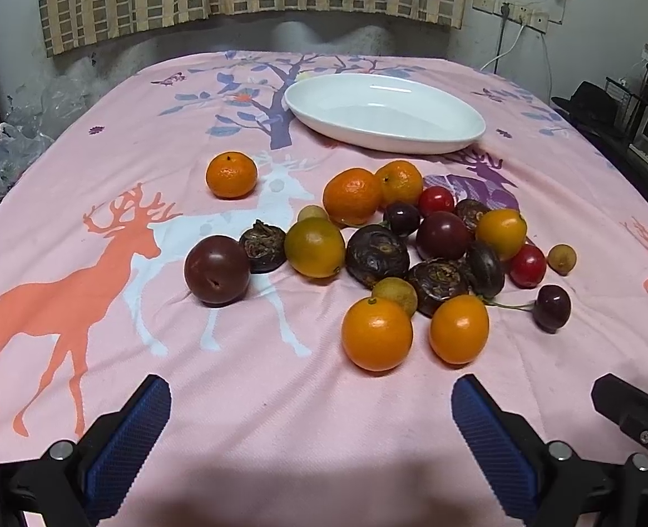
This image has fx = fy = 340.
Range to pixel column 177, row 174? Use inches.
12.0 in.

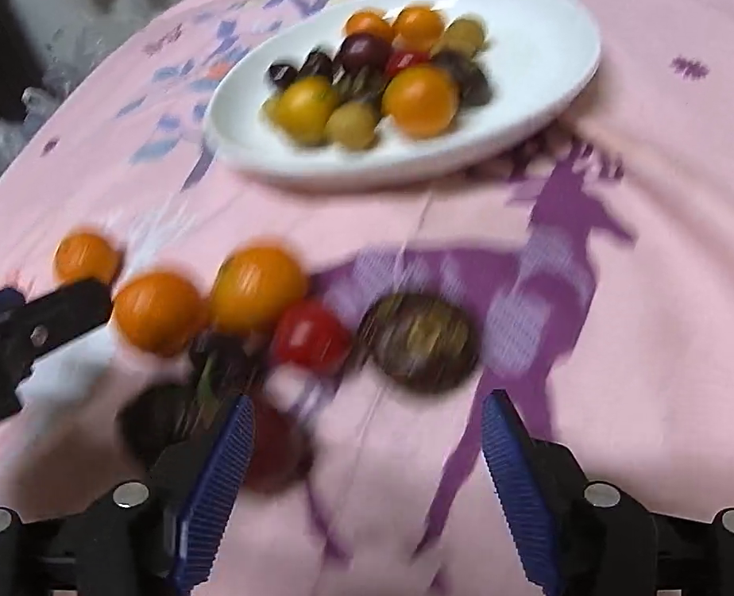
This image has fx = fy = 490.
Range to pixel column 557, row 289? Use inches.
7.1 in.

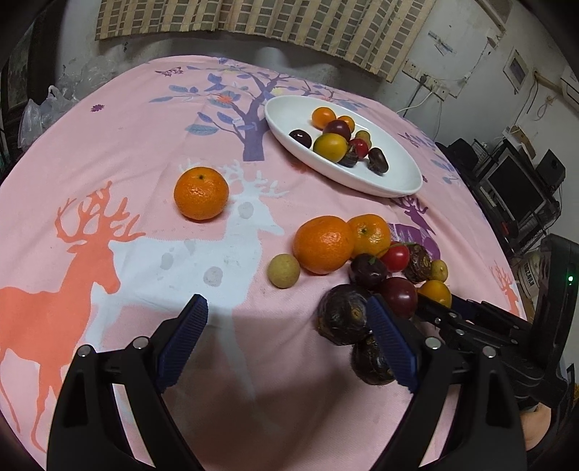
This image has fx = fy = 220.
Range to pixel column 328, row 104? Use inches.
14.2 in.

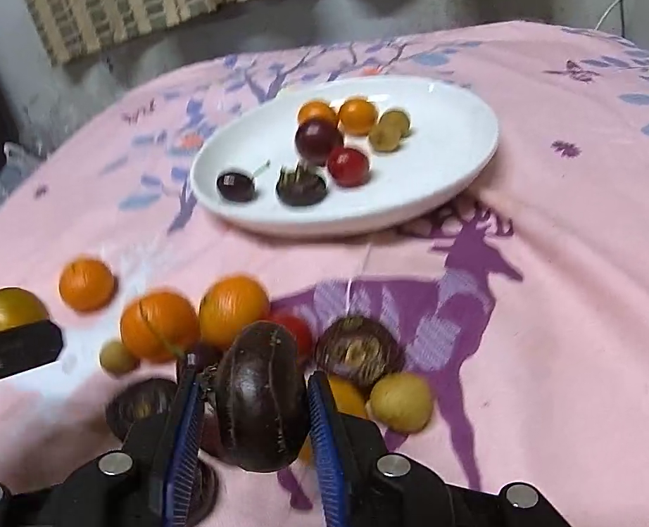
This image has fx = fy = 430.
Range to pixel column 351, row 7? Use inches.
37.6 in.

